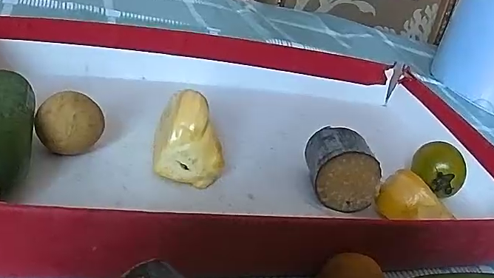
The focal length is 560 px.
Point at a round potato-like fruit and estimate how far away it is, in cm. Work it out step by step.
Position in the image: (69, 122)
Endpoints: (45, 99), (93, 148)
Size in pixels = sqrt((93 - 45)**2 + (148 - 99)**2) = 69 px
Actual size ~ 3.2 cm
Depth = focal length * actual size / size in pixels = 560 * 3.2 / 69 = 26.0 cm
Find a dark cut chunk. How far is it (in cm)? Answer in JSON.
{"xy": [344, 170], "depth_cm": 26.1}
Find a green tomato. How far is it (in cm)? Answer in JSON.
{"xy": [438, 168], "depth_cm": 29.3}
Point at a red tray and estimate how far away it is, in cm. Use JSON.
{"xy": [230, 240], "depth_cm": 19.8}
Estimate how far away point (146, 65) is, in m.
0.351
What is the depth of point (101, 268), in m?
0.195
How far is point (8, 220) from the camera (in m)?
0.171
